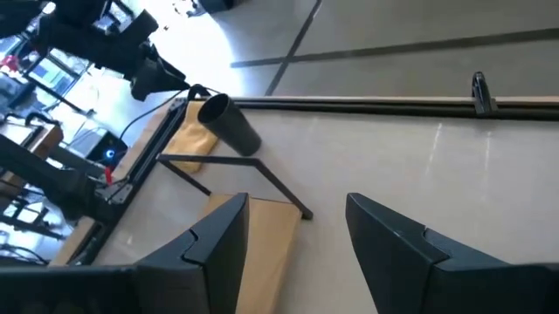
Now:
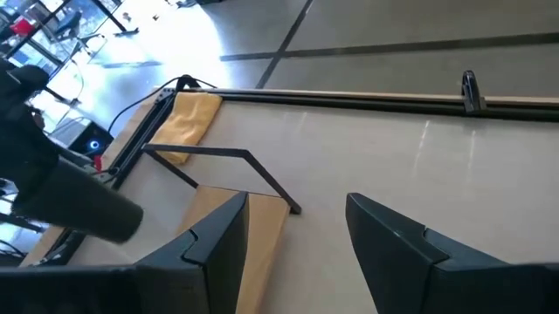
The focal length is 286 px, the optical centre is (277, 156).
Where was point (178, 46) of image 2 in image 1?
[189, 55]
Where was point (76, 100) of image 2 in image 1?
[92, 111]
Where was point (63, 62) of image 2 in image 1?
[79, 74]
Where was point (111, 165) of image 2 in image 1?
[127, 174]
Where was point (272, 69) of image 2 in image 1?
[281, 74]
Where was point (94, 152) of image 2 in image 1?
[110, 161]
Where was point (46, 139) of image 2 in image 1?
[64, 151]
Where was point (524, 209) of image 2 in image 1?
[541, 212]
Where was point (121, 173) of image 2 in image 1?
[137, 181]
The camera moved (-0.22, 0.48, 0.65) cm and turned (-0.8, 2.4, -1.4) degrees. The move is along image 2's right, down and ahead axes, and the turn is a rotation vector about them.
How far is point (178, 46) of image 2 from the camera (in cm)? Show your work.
Same point in image 1: (189, 55)
Lens distortion: small
With the camera's turn undone = (189, 55) rotated by (0.8, -2.4, 1.4) degrees = (178, 47)
Shift in y = 47 - 46 = 1 px, too small to triangulate
Depth by eye ≈ 334.6 cm
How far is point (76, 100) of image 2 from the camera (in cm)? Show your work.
Same point in image 1: (92, 111)
Lens distortion: small
With the camera's turn undone = (92, 111) rotated by (0.8, -2.4, 1.4) degrees = (75, 101)
Shift in x = 75 - 76 = -1 px, too small to triangulate
Depth by eye ≈ 377.6 cm
